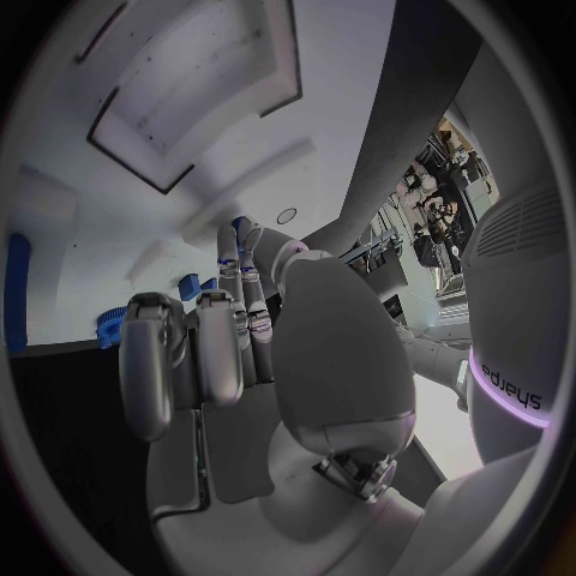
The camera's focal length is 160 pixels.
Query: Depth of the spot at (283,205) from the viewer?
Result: Approx. 0.143 m.
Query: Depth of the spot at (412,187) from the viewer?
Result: Approx. 1.618 m.
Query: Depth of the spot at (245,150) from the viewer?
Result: Approx. 0.079 m.
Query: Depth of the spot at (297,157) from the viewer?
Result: Approx. 0.101 m.
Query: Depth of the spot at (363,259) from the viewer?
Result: Approx. 1.324 m.
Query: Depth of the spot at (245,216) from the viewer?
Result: Approx. 0.124 m.
